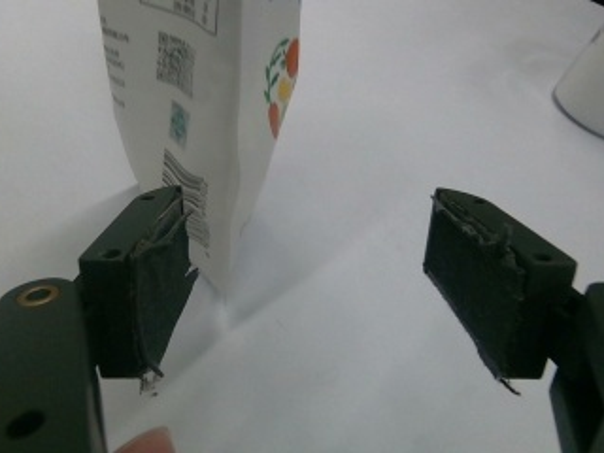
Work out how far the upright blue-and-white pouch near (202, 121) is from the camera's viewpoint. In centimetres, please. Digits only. 12.1
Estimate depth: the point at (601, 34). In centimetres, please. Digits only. 29.0
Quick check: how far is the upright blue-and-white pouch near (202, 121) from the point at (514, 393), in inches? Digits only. 5.9
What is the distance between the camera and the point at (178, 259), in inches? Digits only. 3.8
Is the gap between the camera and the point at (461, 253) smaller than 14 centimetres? yes
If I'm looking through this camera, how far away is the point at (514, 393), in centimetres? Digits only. 15.8
